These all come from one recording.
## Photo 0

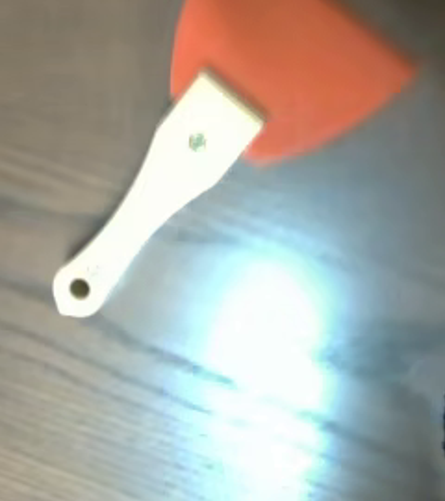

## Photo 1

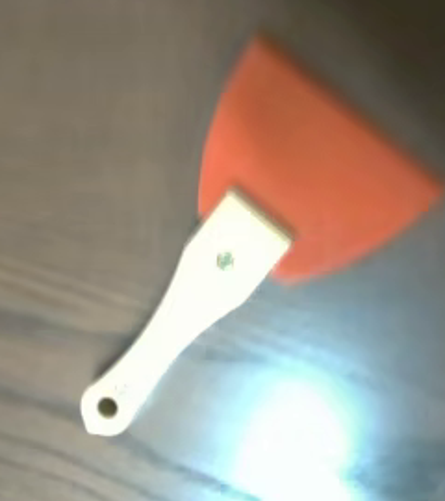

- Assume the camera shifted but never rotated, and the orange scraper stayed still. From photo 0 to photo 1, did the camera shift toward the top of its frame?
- Yes.
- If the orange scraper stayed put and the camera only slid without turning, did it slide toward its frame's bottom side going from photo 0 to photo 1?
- No.
